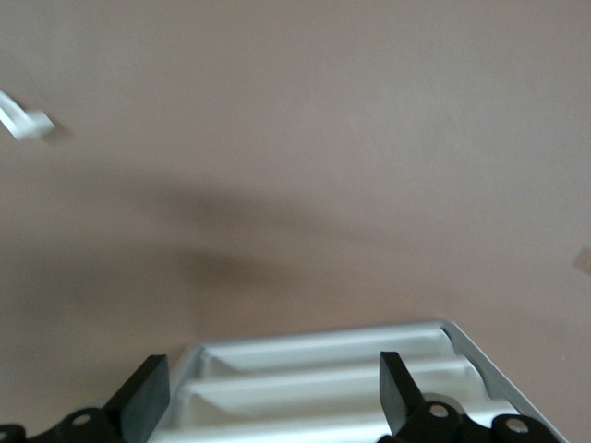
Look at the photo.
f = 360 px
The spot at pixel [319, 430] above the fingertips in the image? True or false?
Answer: False.
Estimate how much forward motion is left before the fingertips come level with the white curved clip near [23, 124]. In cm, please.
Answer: That'd be 18.0 centimetres.
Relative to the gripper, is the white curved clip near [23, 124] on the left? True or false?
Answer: True.
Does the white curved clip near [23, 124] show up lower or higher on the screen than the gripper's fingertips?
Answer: In the photo, the white curved clip near [23, 124] appears higher than the gripper's fingertips.
